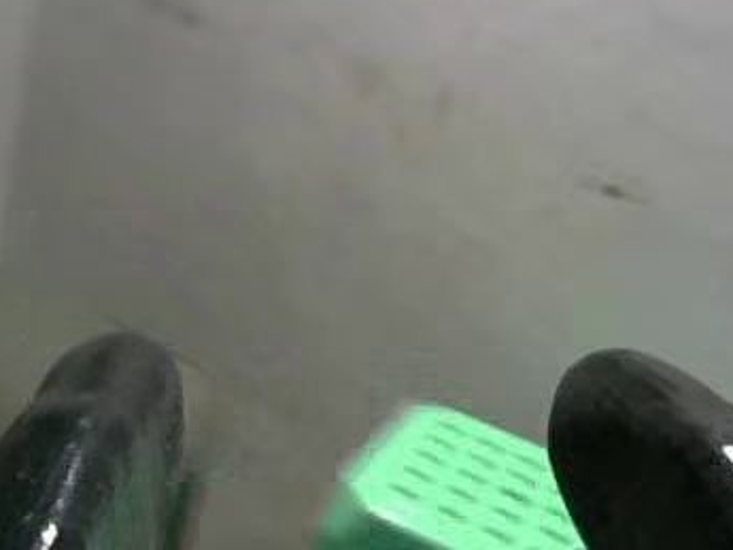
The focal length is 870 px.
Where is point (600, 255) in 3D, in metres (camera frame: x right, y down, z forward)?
(0.245, -0.020, 0.927)

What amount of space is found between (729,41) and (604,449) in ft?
2.881

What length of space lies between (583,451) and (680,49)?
0.873 m

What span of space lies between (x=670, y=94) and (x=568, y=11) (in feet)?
0.455

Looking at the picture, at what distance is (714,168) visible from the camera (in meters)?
0.878

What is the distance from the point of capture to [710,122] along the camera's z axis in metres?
0.877

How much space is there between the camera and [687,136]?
88.5 cm

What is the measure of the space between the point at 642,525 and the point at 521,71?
91.9 cm

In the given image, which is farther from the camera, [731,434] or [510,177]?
[510,177]

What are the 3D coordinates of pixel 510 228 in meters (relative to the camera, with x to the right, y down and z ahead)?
(0.159, -0.052, 0.972)

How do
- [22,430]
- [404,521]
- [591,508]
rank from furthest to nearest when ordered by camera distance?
[404,521]
[591,508]
[22,430]

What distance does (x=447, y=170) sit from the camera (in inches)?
39.74

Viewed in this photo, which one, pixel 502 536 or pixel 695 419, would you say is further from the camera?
pixel 502 536

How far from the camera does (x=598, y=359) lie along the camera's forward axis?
97mm

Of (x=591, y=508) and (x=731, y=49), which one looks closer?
(x=591, y=508)

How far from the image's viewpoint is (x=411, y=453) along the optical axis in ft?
2.540

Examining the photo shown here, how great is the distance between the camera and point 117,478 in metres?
0.069

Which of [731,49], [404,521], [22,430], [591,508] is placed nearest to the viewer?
[22,430]

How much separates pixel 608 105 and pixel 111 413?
0.903 metres

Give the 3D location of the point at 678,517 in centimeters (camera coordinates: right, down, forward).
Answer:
(2.7, 2.1, 7.6)

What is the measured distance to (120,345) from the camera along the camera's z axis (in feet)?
0.307

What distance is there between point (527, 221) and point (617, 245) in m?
0.099

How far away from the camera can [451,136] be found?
1.006 meters
